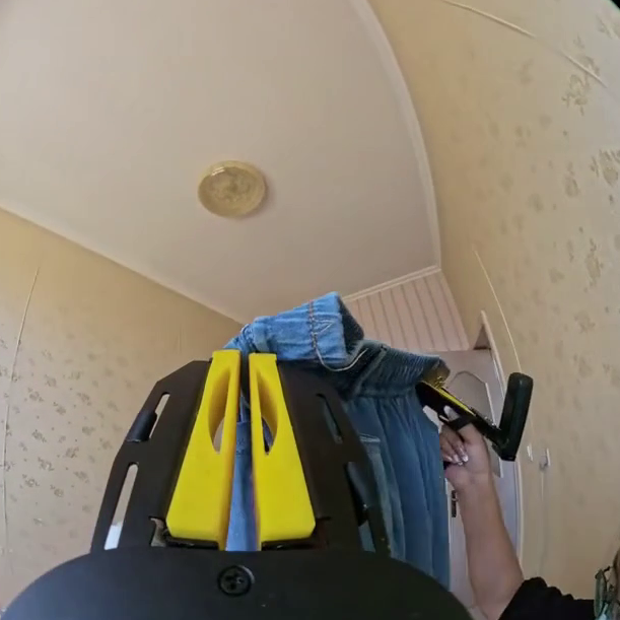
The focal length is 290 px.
closest between the spot at (123, 188) and the spot at (22, 367): the spot at (22, 367)
the spot at (450, 336) range from camera: 3.21 m
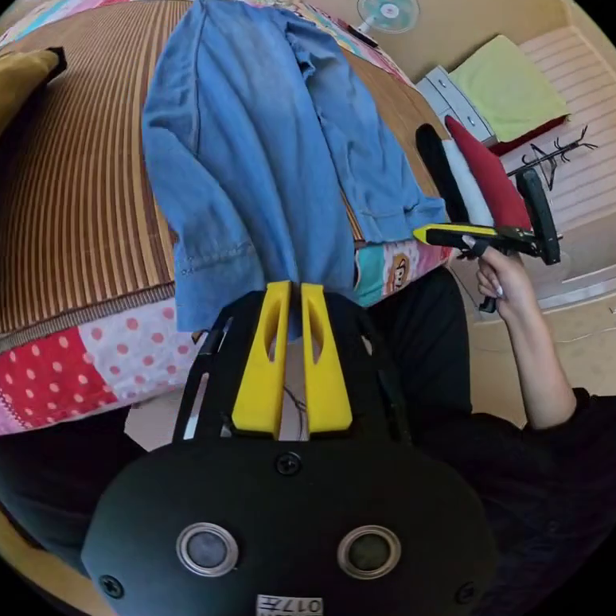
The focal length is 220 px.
closest between the spot at (157, 299) and the spot at (460, 309): the spot at (157, 299)
the spot at (452, 146) range from camera: 0.61 m
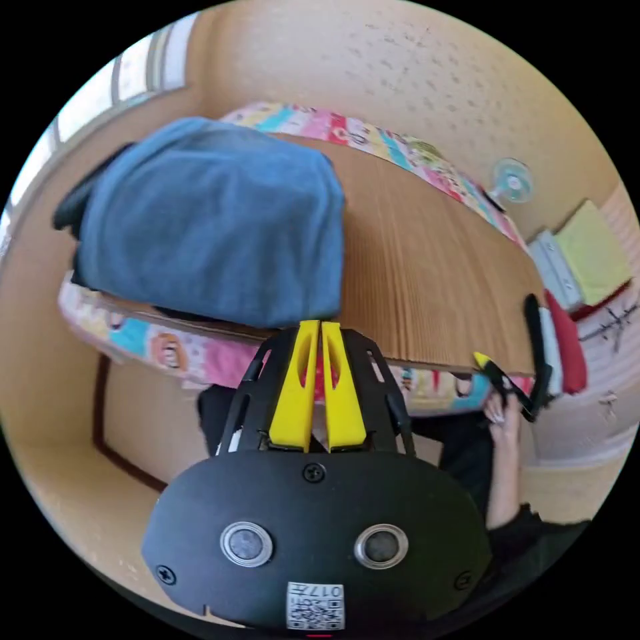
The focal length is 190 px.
the spot at (451, 381) range from camera: 0.39 m
